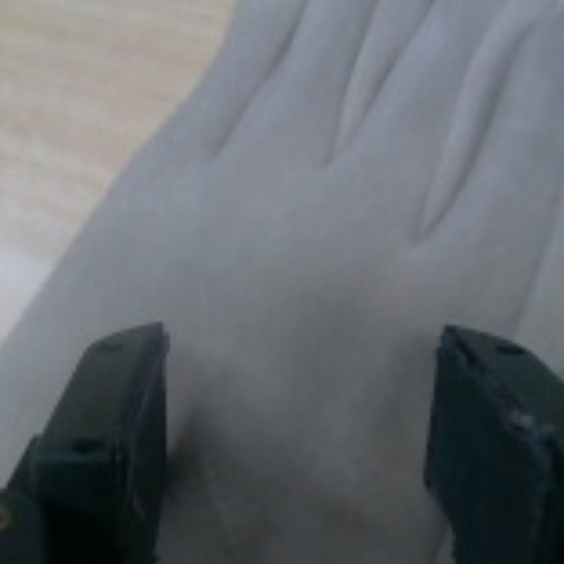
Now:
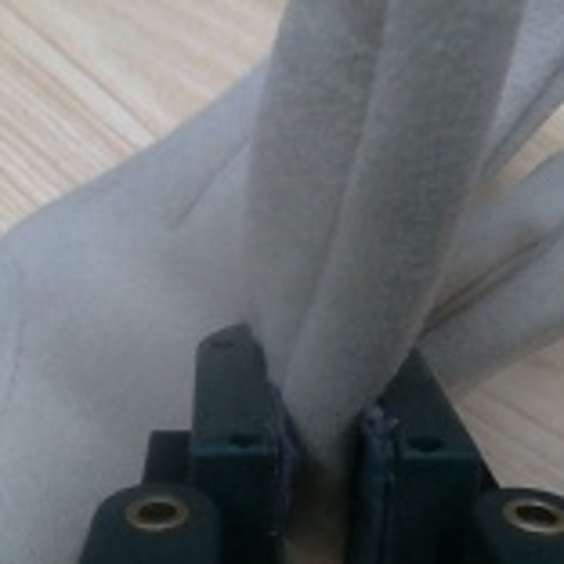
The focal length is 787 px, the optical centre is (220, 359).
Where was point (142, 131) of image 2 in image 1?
out of view
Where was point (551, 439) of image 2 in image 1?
out of view
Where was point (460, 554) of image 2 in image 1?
on the gripper
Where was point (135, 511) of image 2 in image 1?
on the gripper
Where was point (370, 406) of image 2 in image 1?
on the gripper
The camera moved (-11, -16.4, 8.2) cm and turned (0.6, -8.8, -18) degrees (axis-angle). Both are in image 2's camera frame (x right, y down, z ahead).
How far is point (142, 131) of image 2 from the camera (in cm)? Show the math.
Same point in image 1: out of view, so can't triangulate
Depth ≈ 18.1 cm
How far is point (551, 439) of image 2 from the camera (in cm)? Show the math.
Same point in image 1: out of view, so can't triangulate
Depth ≈ 14.2 cm
